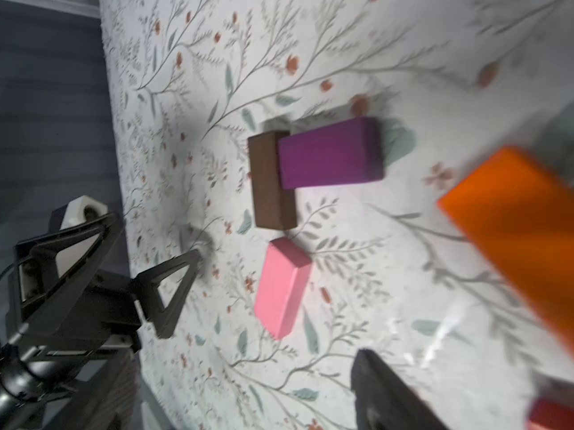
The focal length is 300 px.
Measured in the wrist cam image, the orange bar near (562, 264)'s vertical distance from the end effector's aim line is 3 cm up.
The purple block near (328, 155) sits 16 cm from the camera.
To bring the tool in line with the dark brown block near (274, 202), nudge it right.
